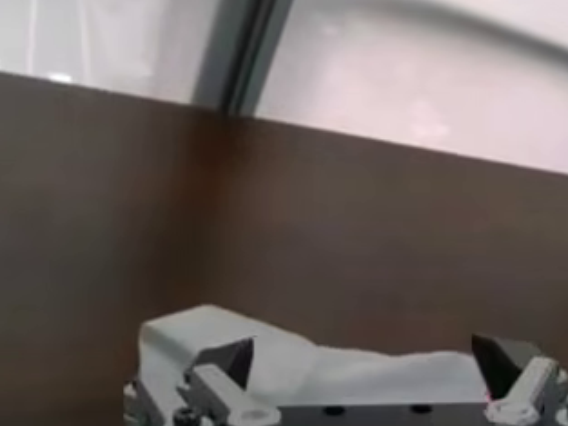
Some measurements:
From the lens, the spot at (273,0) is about 79.5cm away.
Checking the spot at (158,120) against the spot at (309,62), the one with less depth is the spot at (158,120).
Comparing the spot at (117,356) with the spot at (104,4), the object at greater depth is the spot at (104,4).
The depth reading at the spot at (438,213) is 64.7cm.
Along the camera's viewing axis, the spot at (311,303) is 47.0cm out.
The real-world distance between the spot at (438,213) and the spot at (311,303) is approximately 24.2cm.
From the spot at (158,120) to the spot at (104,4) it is 23.8cm.
